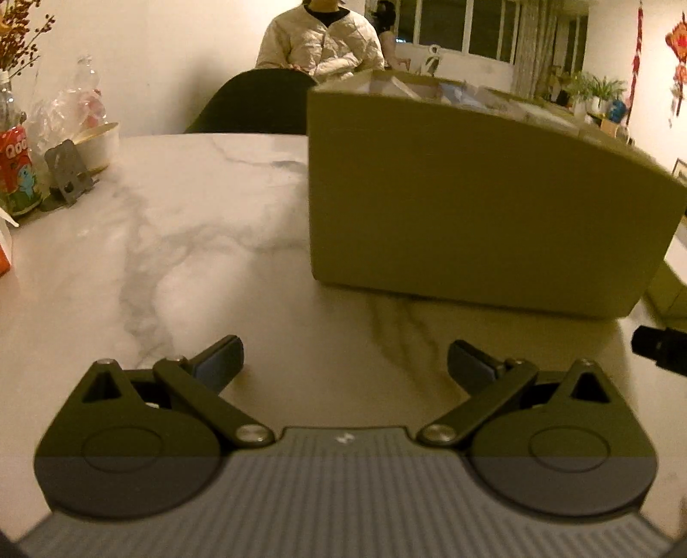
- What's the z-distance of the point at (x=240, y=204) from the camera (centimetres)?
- 28 cm
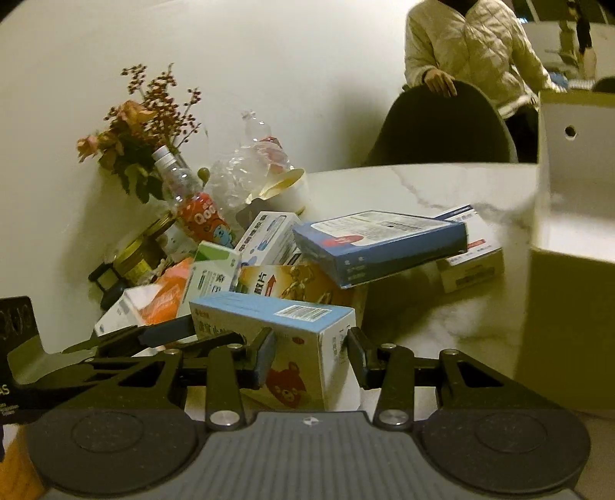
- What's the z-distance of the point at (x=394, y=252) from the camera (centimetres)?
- 19 cm
